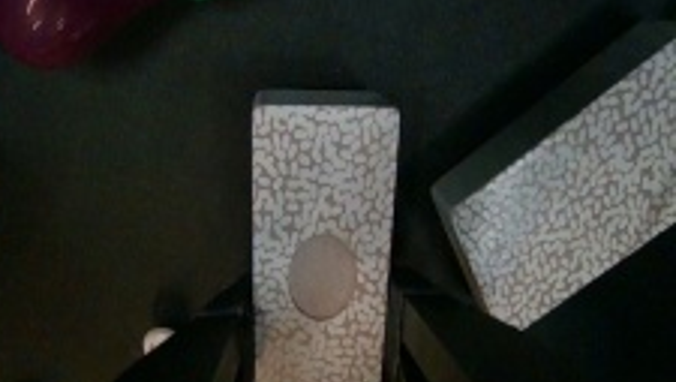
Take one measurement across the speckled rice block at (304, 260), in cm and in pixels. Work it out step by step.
Actual size ≈ 3.5 cm
Edge pixels: (253, 260), (389, 260)
Apparent size = 389 - 253 = 136 px
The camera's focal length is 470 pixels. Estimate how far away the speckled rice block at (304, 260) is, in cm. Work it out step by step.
Distance from the camera = focal length * actual size / apparent size = 470 * 3.5 / 136 = 12.1 cm
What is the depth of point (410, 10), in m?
0.137
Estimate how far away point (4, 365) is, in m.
0.174
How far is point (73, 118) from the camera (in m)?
0.150
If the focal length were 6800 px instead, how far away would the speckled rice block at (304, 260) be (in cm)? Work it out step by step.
Distance from the camera = focal length * actual size / apparent size = 6800 * 3.5 / 136 = 175.0 cm
